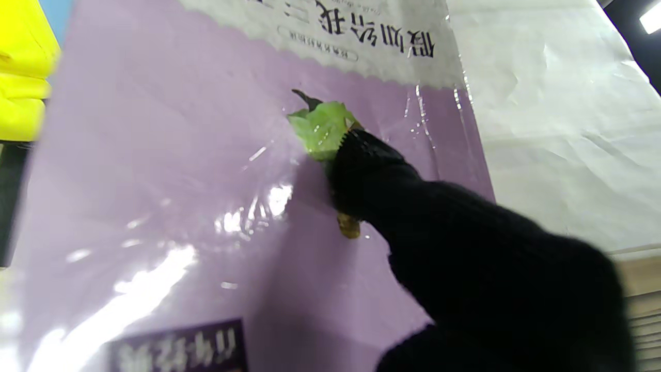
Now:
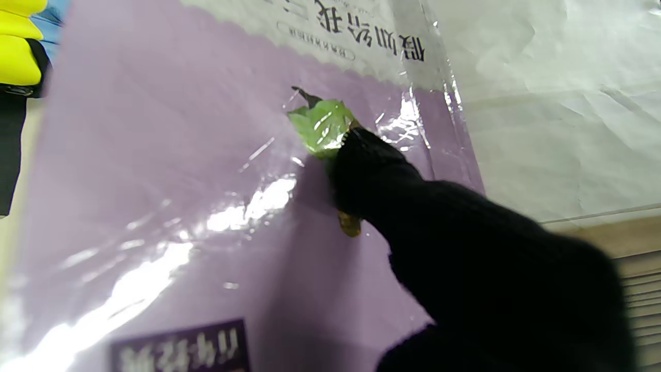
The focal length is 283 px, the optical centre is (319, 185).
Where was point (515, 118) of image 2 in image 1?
[502, 161]
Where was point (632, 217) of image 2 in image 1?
[621, 259]
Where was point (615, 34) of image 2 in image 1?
[592, 82]
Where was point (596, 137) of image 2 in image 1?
[580, 180]
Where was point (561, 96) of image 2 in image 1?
[545, 141]
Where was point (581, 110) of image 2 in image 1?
[564, 154]
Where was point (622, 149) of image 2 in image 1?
[606, 192]
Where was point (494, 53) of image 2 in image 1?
[480, 100]
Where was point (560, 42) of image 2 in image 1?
[541, 90]
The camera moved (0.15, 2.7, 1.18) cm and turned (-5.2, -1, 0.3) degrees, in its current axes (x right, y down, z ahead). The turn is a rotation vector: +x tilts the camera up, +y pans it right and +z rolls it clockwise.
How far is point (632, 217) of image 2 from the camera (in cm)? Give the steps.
Match in image 1: (621, 259)
Lens distortion: too large to triangulate
Estimated depth ≈ 44.0 cm
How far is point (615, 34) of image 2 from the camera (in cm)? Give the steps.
Match in image 1: (592, 82)
Lens distortion: too large to triangulate
Estimated depth ≈ 55.1 cm
